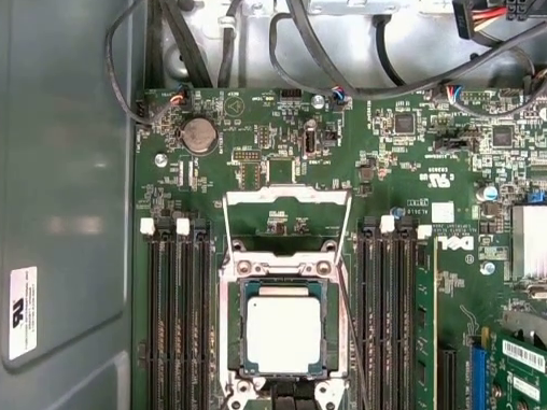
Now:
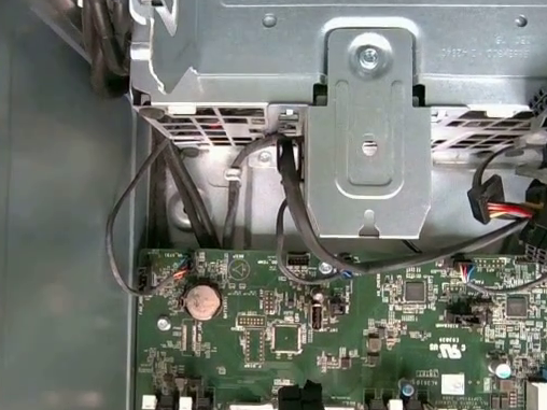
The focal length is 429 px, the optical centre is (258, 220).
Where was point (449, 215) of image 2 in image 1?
[436, 58]
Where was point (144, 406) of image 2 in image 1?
[142, 231]
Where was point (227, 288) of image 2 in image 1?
[223, 125]
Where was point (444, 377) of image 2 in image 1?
[434, 205]
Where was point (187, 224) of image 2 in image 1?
[183, 72]
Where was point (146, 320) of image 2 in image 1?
[144, 157]
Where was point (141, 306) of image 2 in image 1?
[139, 144]
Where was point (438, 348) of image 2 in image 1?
[428, 177]
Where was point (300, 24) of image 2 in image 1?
out of view
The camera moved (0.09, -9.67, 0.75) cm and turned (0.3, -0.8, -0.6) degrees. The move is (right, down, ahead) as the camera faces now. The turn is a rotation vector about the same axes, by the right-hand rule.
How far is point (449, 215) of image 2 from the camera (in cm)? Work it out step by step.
Same point in image 1: (436, 58)
Lens distortion: small
With the camera's turn undone = (436, 58) rotated by (-0.3, 0.8, 0.6) degrees = (444, 62)
Parallax in y = 62 - 215 = -153 px
Pixels from centre = 62 - 220 = -158 px
Depth = (focal length × move down - pixels from centre × move ahead) / parallax = (429 × (-9.67) - (-158) × 0.75) / (-153) = (-4148.43 - (-118.5)) / (-153) = -4029.93 / (-153) = 26.3 cm
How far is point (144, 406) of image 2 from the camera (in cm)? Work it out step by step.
Same point in image 1: (142, 231)
Lens distortion: small
With the camera's turn undone = (142, 231) rotated by (-0.3, 0.8, 0.6) degrees = (148, 232)
Parallax in y = 232 - 406 = -174 px
Pixels from centre = 232 - 220 = 12 px
Depth = (focal length × move down - pixels from centre × move ahead) / parallax = (429 × (-9.67) - 12 × 0.75) / (-174) = (-4148.43 - 9) / (-174) = -4157.43 / (-174) = 23.9 cm
